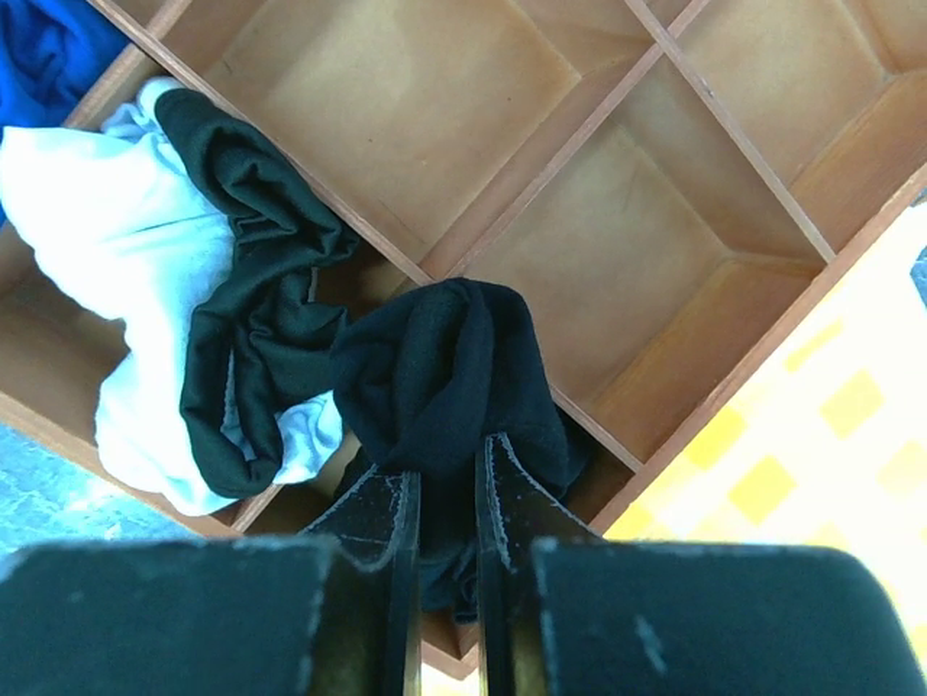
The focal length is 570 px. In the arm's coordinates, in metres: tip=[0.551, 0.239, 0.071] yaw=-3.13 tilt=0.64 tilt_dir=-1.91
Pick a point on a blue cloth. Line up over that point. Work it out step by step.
Blue cloth: at (60, 44)
Where the gripper would land: (420, 373)
Gap right in the picture ≈ -0.079 m
Gap up in the picture ≈ 0.089 m
Picture right, in the arm's axes = (cos(yaw), sin(yaw)) = (cos(-3.13), sin(-3.13)) = (-1.000, -0.012)
Picture up, in the arm's axes = (-sin(yaw), cos(yaw)) = (0.012, -1.000)
Move = gap right × picture right + gap up × picture up = -0.079 × (-1.000, -0.012) + 0.089 × (0.012, -1.000) = (0.080, -0.088) m
New position = tip + move = (0.551, 0.239) + (0.080, -0.088) = (0.631, 0.151) m
Distance to move = √(0.080² + (-0.088)²) = 0.119 m
Already lined up (within 0.02 m)? 0.119 ≥ 0.02, so no
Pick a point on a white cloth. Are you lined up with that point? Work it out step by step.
White cloth: at (118, 224)
Where the gripper would land: (420, 373)
Gap right in the picture ≈ -0.072 m
Gap up in the picture ≈ 0.054 m
Picture right, in the arm's axes = (cos(yaw), sin(yaw)) = (cos(-3.13), sin(-3.13)) = (-1.000, -0.012)
Picture up, in the arm's axes = (-sin(yaw), cos(yaw)) = (0.012, -1.000)
Move = gap right × picture right + gap up × picture up = -0.072 × (-1.000, -0.012) + 0.054 × (0.012, -1.000) = (0.073, -0.053) m
New position = tip + move = (0.551, 0.239) + (0.073, -0.053) = (0.624, 0.186) m
Distance to move = √(0.073² + (-0.053)²) = 0.090 m
Lined up (within 0.02 m)? 0.090 ≥ 0.02, so no
